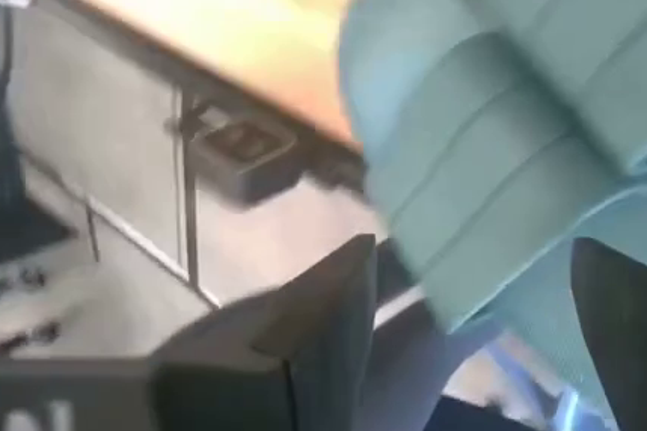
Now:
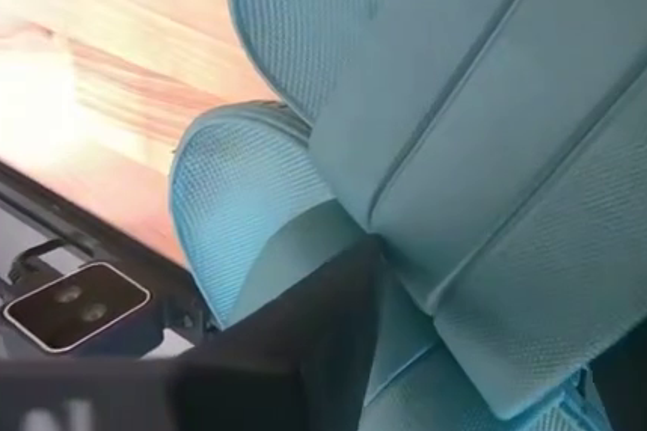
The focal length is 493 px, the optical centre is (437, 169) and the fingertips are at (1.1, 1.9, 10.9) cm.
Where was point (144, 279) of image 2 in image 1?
[285, 131]
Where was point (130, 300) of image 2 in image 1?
[279, 144]
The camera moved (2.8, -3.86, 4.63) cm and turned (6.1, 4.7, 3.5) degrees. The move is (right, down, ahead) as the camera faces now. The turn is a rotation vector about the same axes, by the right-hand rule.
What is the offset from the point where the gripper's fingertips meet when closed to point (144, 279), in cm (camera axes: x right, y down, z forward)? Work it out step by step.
Match in image 1: (285, 131)
Lens distortion: small
Without the rotation = (285, 131) rotated by (-6.1, -4.7, -3.5) degrees = (239, 194)
Disparity in x = 239 − 144 = 95 px
Pixels from centre = 239 − 437 = -198 px
Depth = (focal length × move right − pixels from centre × move ahead) / disparity = (493 × 2.8 − (-198) × 4.63) / 95 = (1380.4 − (-916.74)) / 95 = 2297.14 / 95 = 24.2 cm
Right of the camera ≈ -14.5 cm
Down from the camera ≈ 5.5 cm
From the fingertips = (right, down, depth) − fingertips = (-14.5, 5.5, 24.2) − (1.1, 1.9, 10.9) = (-15.6, 3.6, 13.3) cm
Is that point where the fingertips would close? no
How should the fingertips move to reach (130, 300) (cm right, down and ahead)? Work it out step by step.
Match in image 1: (279, 144)
Lens distortion: small
Without the rotation = (279, 144) rotated by (-6.1, -4.7, -3.5) degrees = (233, 208)
Disparity in x = 233 − 130 = 103 px
Pixels from centre = 233 − 437 = -204 px
Depth = (focal length × move right − pixels from centre × move ahead) / disparity = (493 × 2.8 − (-204) × 4.63) / 103 = (1380.4 − (-944.52)) / 103 = 2324.92 / 103 = 22.6 cm
Right of the camera ≈ -14.3 cm
Down from the camera ≈ 6.1 cm
From the fingertips = (right, down, depth) − fingertips = (-14.3, 6.1, 22.6) − (1.1, 1.9, 10.9) = (-15.4, 4.2, 11.7) cm
Is that point where the fingertips would close? no
